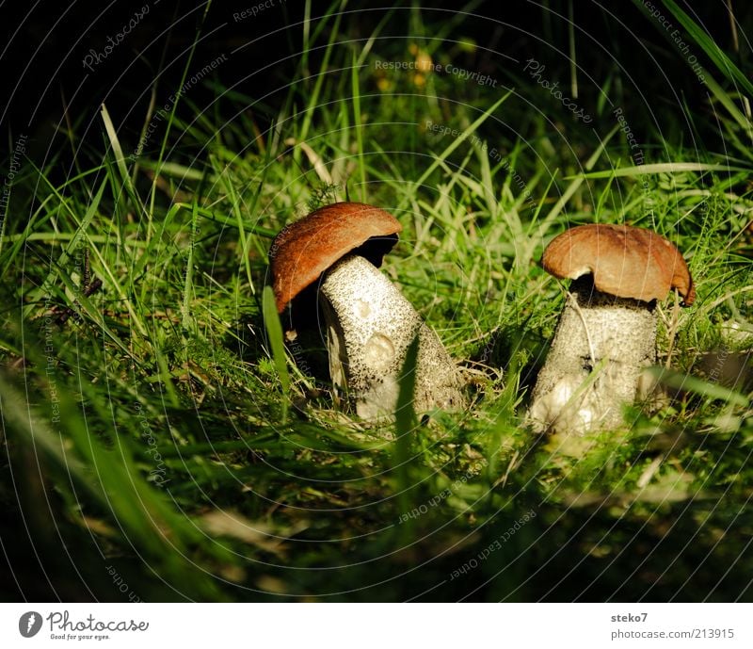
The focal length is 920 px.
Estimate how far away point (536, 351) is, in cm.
60.0
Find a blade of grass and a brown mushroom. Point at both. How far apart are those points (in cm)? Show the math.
Blade of grass: at (277, 345), depth ≈ 46.0 cm
Brown mushroom: at (361, 308), depth ≈ 54.9 cm
Gap in the image plane ≈ 4.5 cm
Depth gap = 54.9 - 46.0 = 8.9 cm
Distance = √(gap in the image plane² + depth gap²) = √(4.5² + 8.9²) = 10.0 cm
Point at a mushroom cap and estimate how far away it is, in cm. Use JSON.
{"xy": [620, 261], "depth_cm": 48.6}
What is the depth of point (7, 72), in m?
0.69
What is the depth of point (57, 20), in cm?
68.0
